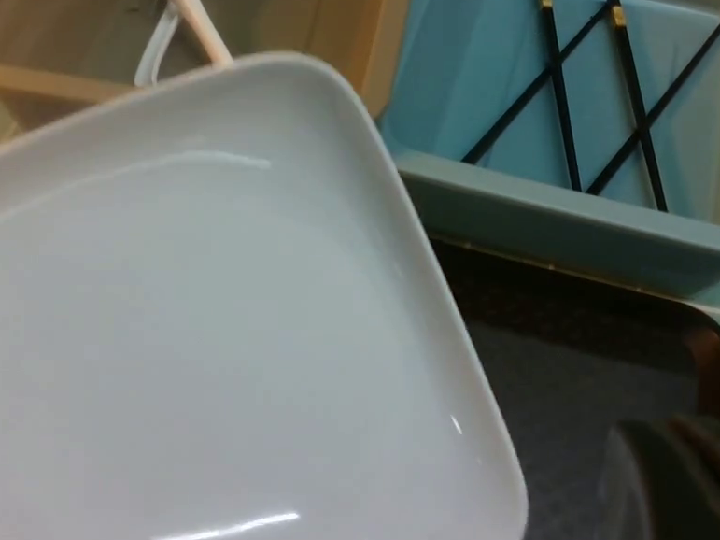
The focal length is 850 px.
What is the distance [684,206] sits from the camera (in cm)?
48.2

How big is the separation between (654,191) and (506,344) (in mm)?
133

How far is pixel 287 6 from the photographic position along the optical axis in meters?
0.572

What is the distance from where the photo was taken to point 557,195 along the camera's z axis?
0.383 m

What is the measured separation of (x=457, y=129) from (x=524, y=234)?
10.7 cm

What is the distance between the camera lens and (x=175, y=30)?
55.4 centimetres

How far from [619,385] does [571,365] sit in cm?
2.5

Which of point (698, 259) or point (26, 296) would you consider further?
point (698, 259)

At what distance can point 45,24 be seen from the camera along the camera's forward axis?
497mm

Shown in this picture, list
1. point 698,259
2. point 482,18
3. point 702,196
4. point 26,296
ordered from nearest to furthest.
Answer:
1. point 26,296
2. point 698,259
3. point 702,196
4. point 482,18

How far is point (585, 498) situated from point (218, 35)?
34.7 cm

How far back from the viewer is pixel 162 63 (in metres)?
0.540

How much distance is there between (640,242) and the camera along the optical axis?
0.404 m

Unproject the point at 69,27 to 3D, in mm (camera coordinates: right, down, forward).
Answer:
(-178, -149, 520)

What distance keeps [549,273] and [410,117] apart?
0.115 m

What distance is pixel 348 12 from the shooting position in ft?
1.866

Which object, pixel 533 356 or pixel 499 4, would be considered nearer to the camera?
pixel 533 356

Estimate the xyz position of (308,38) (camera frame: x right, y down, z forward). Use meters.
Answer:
(-0.034, -0.152, 0.555)

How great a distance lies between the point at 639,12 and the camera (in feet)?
1.865

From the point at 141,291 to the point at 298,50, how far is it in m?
0.310

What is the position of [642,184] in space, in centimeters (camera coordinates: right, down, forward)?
(16.3, -4.9, 49.1)

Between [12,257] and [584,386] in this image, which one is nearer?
[12,257]

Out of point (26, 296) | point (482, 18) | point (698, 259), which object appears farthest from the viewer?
point (482, 18)
